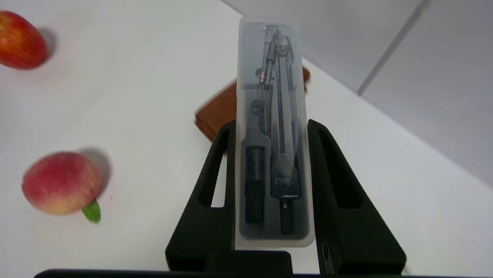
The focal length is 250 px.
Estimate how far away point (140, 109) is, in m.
0.40
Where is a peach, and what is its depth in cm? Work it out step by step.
Position in the image: (62, 186)
Edge pixels: (52, 154), (71, 212)
Size in the image = sqrt((71 - 52)^2 + (212 - 154)^2) = 61 px
Physical size ≈ 7.2 cm
Depth = focal length * physical size / size in the image = 250 * 7.2 / 61 = 29.5 cm
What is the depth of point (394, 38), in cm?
32.6
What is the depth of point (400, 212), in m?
0.35
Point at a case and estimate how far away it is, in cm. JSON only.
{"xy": [274, 207], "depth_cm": 8.4}
